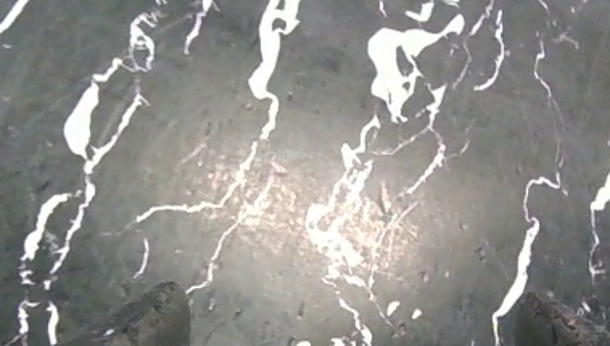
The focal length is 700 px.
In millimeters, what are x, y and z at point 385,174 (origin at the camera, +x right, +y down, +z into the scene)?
(35, 1, 300)

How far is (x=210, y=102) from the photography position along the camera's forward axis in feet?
0.93

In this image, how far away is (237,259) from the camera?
0.28 metres

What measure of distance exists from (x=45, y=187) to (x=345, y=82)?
0.12m

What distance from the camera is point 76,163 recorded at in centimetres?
26.8

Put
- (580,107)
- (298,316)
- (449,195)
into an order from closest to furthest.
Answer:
(298,316), (449,195), (580,107)

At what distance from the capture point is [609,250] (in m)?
0.33

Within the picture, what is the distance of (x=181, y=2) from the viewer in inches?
11.16

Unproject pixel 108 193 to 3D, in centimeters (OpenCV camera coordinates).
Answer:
(-7.4, 0.8, 27.0)

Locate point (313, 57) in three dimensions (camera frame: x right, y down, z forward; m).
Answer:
(0.004, -0.048, 0.296)

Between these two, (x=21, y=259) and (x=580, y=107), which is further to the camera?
(x=580, y=107)

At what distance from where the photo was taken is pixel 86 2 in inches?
10.80

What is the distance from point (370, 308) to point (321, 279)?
0.03 metres

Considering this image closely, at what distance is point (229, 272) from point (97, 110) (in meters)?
0.08

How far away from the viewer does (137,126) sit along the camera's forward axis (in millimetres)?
275

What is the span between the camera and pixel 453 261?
12.01 inches

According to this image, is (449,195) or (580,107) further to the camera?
(580,107)

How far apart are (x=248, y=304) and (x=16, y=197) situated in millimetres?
95

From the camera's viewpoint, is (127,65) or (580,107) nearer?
(127,65)

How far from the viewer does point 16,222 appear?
261 millimetres

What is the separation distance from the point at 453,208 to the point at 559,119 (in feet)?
0.23

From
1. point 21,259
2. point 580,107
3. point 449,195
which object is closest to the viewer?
point 21,259

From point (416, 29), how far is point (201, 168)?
0.369 feet
